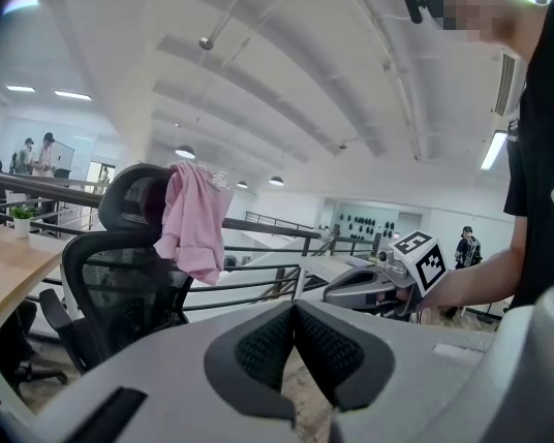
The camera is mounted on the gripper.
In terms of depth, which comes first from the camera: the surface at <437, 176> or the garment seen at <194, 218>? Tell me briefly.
Pretty sure it's the garment seen at <194, 218>.

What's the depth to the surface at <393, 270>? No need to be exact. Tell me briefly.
Approximately 0.2 m.

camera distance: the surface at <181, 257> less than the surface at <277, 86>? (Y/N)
Y

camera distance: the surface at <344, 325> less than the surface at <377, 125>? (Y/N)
Y

